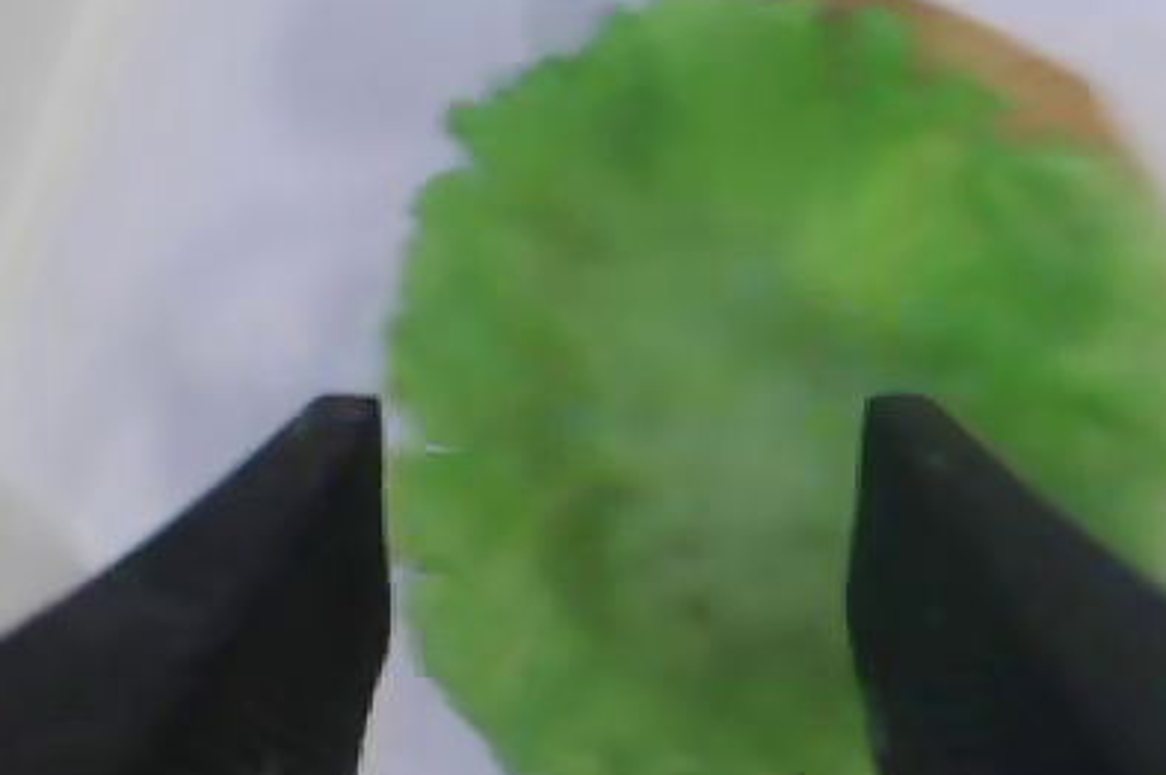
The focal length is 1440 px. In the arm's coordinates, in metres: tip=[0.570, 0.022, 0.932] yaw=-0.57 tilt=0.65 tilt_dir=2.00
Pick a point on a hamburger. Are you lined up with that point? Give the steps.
Hamburger: at (986, 60)
Where the gripper would land, going straight down: (905, 393)
Offset right in the image ~ 0.008 m
Offset up in the image ~ 0.041 m
Image right, in the arm's axes = (cos(yaw), sin(yaw)) = (cos(-0.57), sin(-0.57)) = (0.842, -0.540)
Image up, in the arm's axes = (-sin(yaw), cos(yaw)) = (0.540, 0.842)
Move = offset right * image right + offset up * image up = 0.008 * (0.842, -0.540) + 0.041 * (0.540, 0.842) = (0.029, 0.030) m
Target = tip + move = (0.570, 0.022) + (0.029, 0.030) = (0.599, 0.052) m
Length of the move = sqrt(0.029**2 + 0.030**2) = 0.042 m
Lined up (within 0.02 m)? 0.042 >= 0.02, so no
